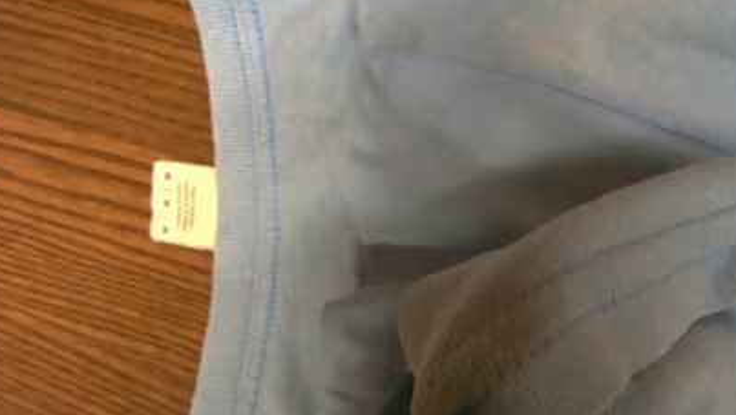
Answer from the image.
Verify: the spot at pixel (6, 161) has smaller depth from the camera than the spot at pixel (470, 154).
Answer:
No
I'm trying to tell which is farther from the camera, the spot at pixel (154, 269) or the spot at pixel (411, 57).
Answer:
The spot at pixel (154, 269)
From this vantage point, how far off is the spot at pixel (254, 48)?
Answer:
7.0 inches
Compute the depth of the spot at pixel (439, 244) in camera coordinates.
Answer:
6.7 inches
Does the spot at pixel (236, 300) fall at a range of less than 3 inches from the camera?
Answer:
No
